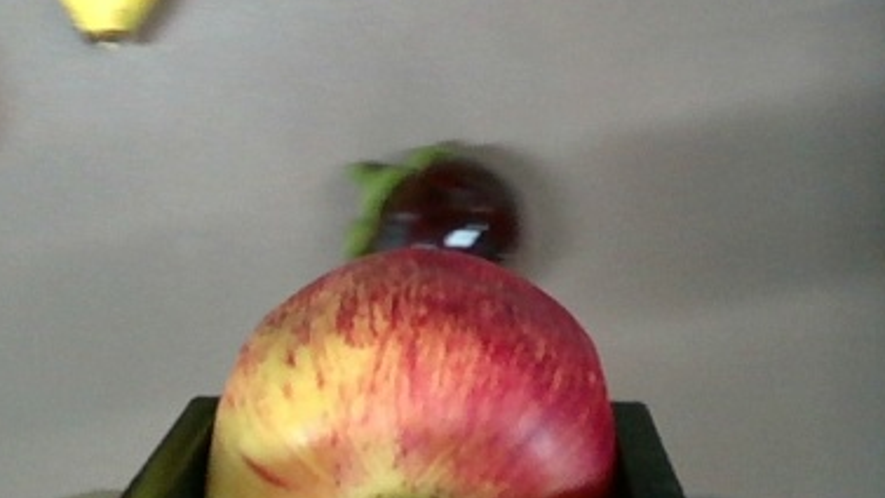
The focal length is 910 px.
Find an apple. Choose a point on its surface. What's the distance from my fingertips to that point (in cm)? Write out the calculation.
Where the fingertips would meet: pixel (417, 471), depth: about 16.4 cm
Apple: pixel (411, 475), depth: about 12.7 cm
Forward = object depth - fingertip depth = 12.7 - 16.4 = -3.7 cm
Right of the fingertips: about 0.2 cm
Down from the fingertips: about -1.3 cm
Distance = sqrt(forward^2 + right^2 + down^2) = sqrt((-3.7)^2 + 0.2^2 + (-1.3)^2) = 3.9 cm
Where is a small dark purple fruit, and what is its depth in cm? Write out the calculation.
Location: (444, 200)
Edge pixels: (362, 199), (517, 206)
Apparent size = sqrt((517 - 362)^2 + (206 - 199)^2) = 155 px
True size: about 5.6 cm
Depth = focal length * true size / apparent size = 910 * 5.6 / 155 = 32.9 cm
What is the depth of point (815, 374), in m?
0.36
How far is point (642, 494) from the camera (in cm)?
12.6
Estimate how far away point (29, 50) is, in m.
0.36
